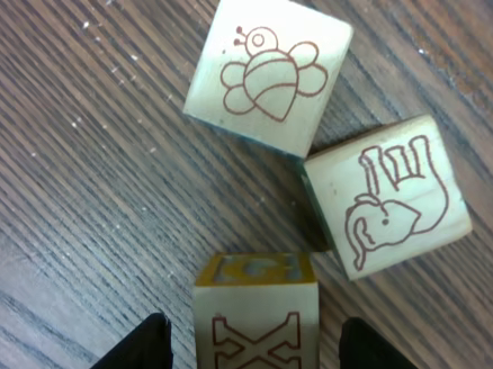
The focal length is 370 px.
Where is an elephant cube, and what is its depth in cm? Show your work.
Pixel: (378, 180)
Opposite edges: (323, 221), (452, 170)
Apparent size = sqrt((452 - 323)^2 + (221 - 170)^2) = 139 px
Actual size: about 3.0 cm
Depth = focal length * actual size / apparent size = 370 * 3.0 / 139 = 8.0 cm
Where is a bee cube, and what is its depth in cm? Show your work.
Pixel: (276, 44)
Opposite edges: (204, 46), (330, 92)
Apparent size = sqrt((330 - 204)^2 + (92 - 46)^2) = 134 px
Actual size: about 2.9 cm
Depth = focal length * actual size / apparent size = 370 * 2.9 / 134 = 8.0 cm
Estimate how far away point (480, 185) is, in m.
0.110
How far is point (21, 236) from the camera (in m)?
0.115
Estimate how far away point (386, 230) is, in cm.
8.2
